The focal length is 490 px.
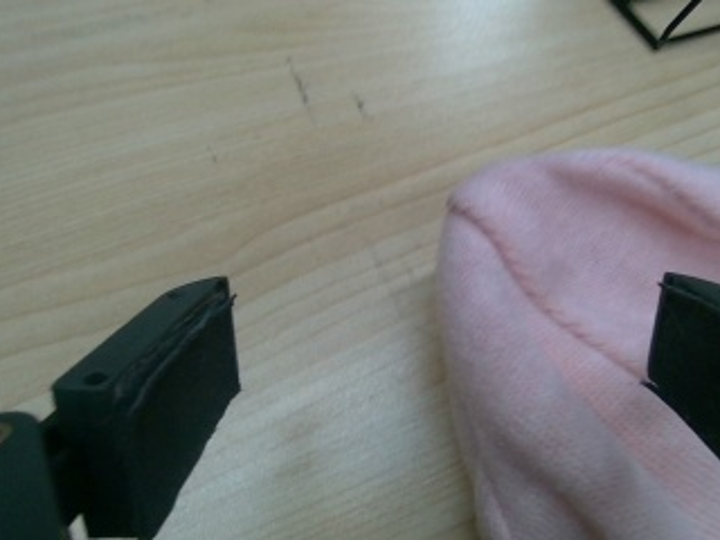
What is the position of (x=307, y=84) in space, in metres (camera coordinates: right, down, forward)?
(-0.023, -0.081, 0.214)

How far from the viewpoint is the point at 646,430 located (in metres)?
0.123

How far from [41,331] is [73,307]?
1.2 cm

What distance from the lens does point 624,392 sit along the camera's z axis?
13.0 cm

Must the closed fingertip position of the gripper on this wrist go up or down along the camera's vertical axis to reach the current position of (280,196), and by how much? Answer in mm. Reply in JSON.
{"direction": "up", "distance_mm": 35}

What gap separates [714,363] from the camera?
3.00 inches

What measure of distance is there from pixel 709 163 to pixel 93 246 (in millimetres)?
241

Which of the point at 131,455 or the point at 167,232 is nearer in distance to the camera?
the point at 131,455

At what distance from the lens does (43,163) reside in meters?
0.197

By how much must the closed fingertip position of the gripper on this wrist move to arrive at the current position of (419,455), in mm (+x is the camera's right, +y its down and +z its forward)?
(1, 48, 31)

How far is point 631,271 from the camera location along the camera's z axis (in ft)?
0.507

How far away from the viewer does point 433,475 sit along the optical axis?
0.141m

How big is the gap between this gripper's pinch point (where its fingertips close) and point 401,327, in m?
0.051

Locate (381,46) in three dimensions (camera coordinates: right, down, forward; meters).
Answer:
(0.010, -0.103, 0.224)

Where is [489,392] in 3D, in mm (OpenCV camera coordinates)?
(33, 31, 122)

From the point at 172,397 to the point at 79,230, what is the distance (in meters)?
0.134

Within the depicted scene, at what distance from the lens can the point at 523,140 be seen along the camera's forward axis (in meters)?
0.197

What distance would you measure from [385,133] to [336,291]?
0.240ft

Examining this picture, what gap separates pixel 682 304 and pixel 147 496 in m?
0.091

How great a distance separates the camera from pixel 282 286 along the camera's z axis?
0.170 metres

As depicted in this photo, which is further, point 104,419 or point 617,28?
point 617,28

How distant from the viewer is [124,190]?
0.191 m

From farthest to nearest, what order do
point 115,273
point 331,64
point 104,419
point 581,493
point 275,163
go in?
1. point 331,64
2. point 275,163
3. point 115,273
4. point 581,493
5. point 104,419

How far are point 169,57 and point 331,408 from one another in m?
0.173

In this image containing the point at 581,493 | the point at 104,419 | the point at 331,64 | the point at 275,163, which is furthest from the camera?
the point at 331,64

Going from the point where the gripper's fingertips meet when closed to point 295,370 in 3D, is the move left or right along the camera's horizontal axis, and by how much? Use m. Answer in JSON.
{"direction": "left", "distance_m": 0.037}
